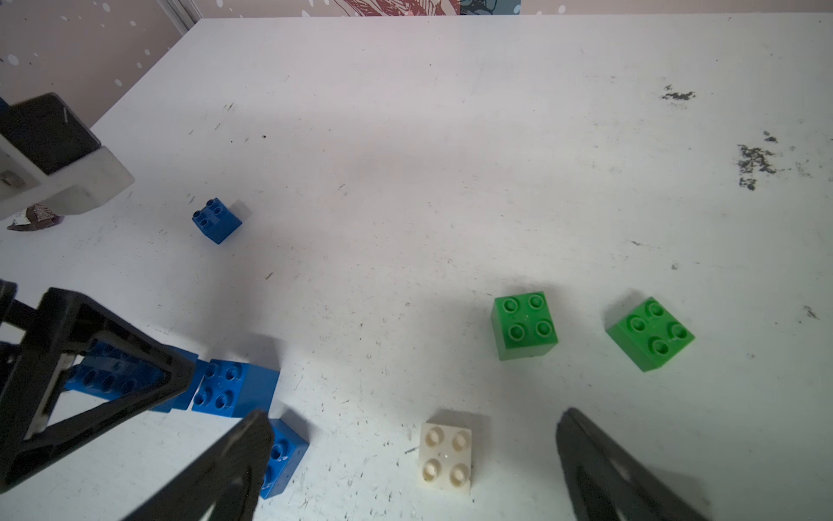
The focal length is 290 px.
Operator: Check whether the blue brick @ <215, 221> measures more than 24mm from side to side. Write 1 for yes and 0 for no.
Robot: 1
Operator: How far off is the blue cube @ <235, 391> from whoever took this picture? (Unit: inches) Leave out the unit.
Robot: 7.6
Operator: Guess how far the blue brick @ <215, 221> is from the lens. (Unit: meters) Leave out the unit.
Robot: 0.293
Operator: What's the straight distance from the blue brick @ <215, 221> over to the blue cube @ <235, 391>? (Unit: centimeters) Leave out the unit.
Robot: 17.4
